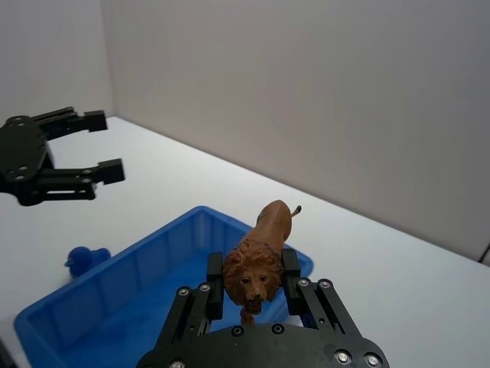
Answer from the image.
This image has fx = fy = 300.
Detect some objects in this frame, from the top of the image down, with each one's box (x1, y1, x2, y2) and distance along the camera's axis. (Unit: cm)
blue plastic bin: [15, 207, 288, 368], 33.3 cm
blue rubber duck: [64, 247, 111, 278], 36.4 cm

